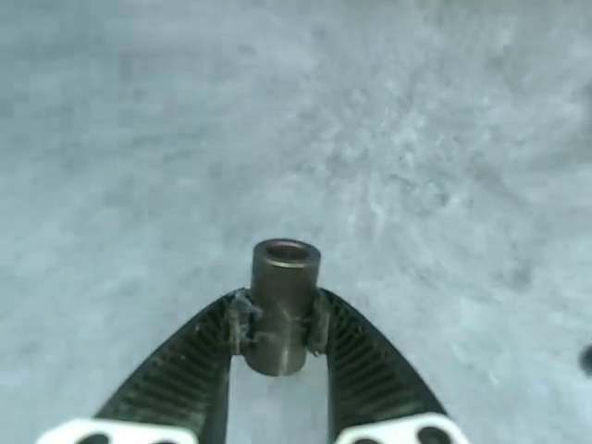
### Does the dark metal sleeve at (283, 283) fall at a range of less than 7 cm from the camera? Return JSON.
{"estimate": false}

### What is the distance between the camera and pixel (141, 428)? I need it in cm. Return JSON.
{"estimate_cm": 7.2}

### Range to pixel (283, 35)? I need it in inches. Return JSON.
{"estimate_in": 5.1}

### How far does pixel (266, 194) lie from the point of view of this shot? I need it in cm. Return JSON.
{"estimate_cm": 14.9}

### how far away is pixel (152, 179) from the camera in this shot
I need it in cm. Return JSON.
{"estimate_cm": 15.1}

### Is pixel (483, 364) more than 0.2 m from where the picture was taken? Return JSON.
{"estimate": false}

